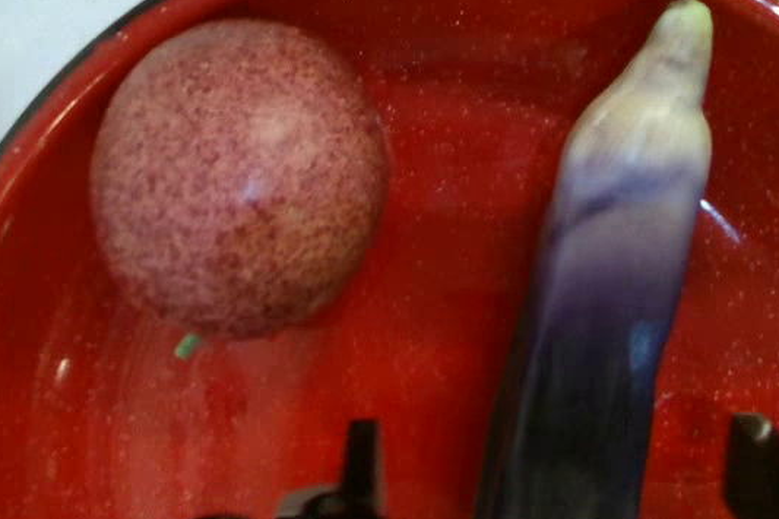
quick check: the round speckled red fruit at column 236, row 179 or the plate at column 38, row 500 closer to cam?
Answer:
The round speckled red fruit.
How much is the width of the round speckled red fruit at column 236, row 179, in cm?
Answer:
Roughly 5.8 centimeters.
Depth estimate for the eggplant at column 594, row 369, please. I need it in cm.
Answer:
Roughly 18.4 centimeters.
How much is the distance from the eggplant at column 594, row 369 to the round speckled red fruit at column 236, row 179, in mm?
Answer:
Roughly 83 millimeters.
